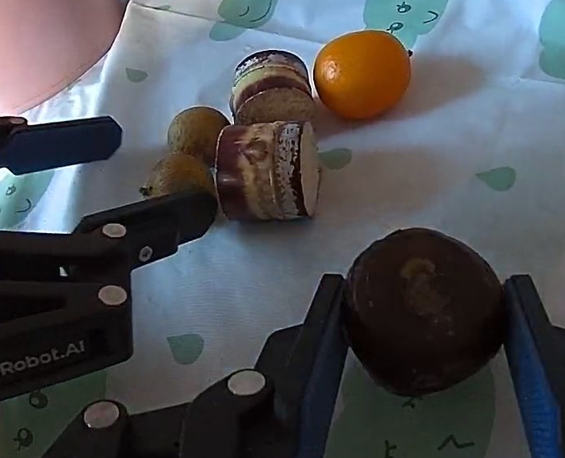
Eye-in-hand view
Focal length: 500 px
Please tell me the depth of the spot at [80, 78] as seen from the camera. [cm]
Approx. 29.7 cm.
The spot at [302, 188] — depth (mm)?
Approx. 158 mm.
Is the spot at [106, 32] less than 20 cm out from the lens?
No.
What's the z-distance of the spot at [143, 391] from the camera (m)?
Approx. 0.151 m.
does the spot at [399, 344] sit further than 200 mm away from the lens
No.
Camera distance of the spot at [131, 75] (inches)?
Approx. 9.9 in.
